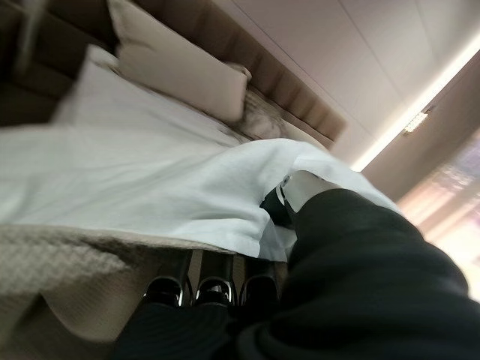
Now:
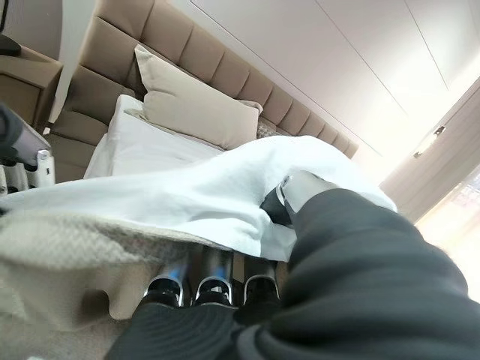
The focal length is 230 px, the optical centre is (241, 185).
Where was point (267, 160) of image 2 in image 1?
moved
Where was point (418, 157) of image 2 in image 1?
[406, 137]
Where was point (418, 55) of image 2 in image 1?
[415, 28]
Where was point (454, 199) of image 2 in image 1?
[437, 180]
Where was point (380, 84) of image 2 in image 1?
[375, 57]
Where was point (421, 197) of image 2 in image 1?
[406, 178]
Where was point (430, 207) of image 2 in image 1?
[414, 187]
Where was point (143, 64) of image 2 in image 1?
[116, 11]
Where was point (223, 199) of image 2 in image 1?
moved
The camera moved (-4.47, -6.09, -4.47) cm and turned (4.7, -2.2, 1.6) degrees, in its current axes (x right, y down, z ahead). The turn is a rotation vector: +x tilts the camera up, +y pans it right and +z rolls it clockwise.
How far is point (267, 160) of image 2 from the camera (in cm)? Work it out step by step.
Match in image 1: it moved, so can't triangulate
Depth ≈ 10.8 cm
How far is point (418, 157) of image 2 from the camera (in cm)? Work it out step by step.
Match in image 1: (406, 137)
Lens distortion: small
Without the rotation = (406, 137) rotated by (-4.7, 2.2, -1.6) degrees = (416, 151)
Shift in y = 151 - 157 = -6 px, too small to triangulate
Depth ≈ 259.7 cm
